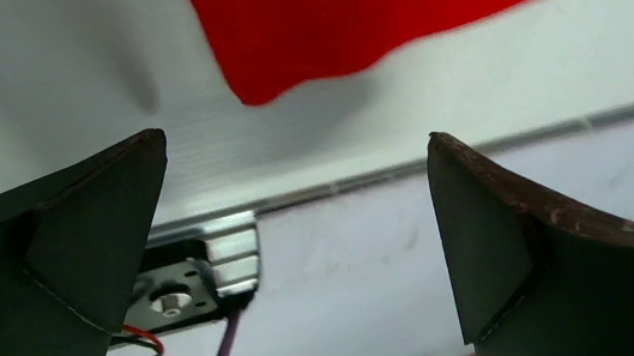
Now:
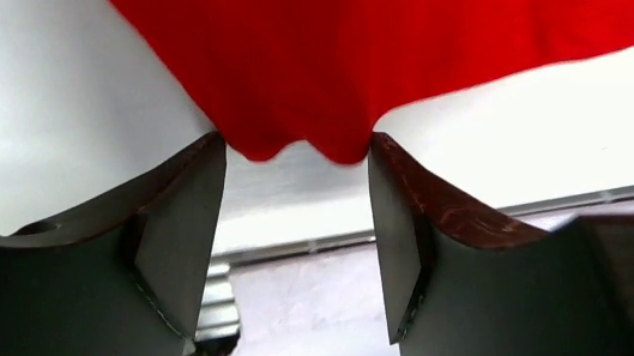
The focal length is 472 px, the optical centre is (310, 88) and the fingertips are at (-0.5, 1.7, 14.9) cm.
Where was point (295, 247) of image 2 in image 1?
[317, 191]
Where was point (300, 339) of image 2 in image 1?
[314, 287]
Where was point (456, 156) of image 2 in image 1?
[455, 91]
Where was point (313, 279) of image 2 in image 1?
[334, 222]
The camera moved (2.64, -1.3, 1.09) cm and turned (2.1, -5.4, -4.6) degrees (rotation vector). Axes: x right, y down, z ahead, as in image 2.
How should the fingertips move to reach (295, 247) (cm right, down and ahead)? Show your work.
In image 1: (317, 191)
Lens distortion: small
Without the rotation = (317, 191) rotated by (-2.1, 5.4, 4.6) degrees = (353, 212)
Shift in x = 353 - 295 = 58 px
Pixels from centre = 353 - 310 = 43 px
Depth = (focal length * move right - pixels from centre * move ahead) / shift = (472 * 2.64 - 43 * 1.09) / 58 = (1246.08 - 46.87) / 58 = 1199.21 / 58 = 20.7 cm
Right of the camera = (x - centre x) * depth / focal length = (295 - 310) * 20.7 / 472 = -0.7 cm
Down from the camera = (y - centre y) * depth / focal length = (247 - 88) * 20.7 / 472 = 7.0 cm
From the fingertips = (right, down, depth) - fingertips = (-0.7, 7.0, 20.7) - (-0.5, 1.7, 14.9) = (-0.2, 5.3, 5.8) cm
Would closing now pinch that exact spot? no
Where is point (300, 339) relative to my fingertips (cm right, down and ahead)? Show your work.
In image 1: (314, 287)
Lens distortion: small
Without the rotation = (314, 287) rotated by (-2.1, 5.4, 4.6) degrees = (342, 310)
Shift in x = 342 - 300 = 42 px
Pixels from centre = 342 - 310 = 32 px
Depth = (focal length * move right - pixels from centre * move ahead) / shift = (472 * 2.64 - 32 * 1.09) / 42 = (1246.08 - 34.88) / 42 = 1211.2 / 42 = 28.8 cm
Right of the camera ≈ -0.7 cm
Down from the camera ≈ 15.5 cm
From the fingertips = (right, down, depth) - fingertips = (-0.7, 15.5, 28.8) - (-0.5, 1.7, 14.9) = (-0.2, 13.8, 13.9) cm
Would closing now pinch that exact spot? no
